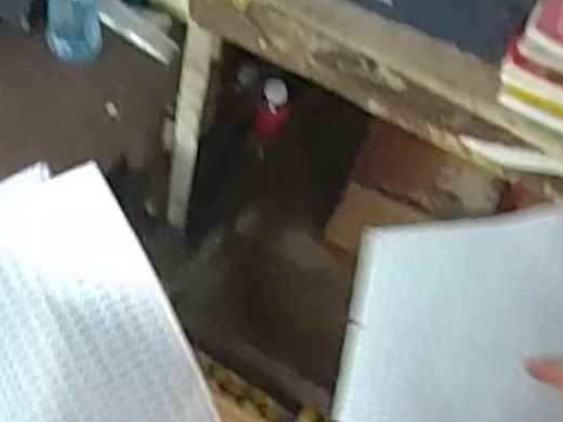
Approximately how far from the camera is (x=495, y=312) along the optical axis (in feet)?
1.651

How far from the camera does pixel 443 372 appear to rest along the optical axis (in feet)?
1.663

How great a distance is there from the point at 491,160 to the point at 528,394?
1.185 feet

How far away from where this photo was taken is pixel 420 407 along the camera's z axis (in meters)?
0.504

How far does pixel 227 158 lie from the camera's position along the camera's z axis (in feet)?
5.459

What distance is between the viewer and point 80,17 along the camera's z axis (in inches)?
37.17

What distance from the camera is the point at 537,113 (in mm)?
765

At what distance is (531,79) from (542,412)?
1.262 ft

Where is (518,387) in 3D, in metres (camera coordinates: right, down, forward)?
(0.129, 0.097, 0.475)

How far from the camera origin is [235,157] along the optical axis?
1.662m

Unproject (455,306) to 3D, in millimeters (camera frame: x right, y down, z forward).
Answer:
(104, 59, 521)

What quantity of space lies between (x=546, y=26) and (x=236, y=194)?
38.71 inches

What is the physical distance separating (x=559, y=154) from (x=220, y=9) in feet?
1.112

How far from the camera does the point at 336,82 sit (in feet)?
2.634

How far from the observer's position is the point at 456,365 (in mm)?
504

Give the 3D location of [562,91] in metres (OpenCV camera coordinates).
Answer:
(0.242, -0.105, 0.755)
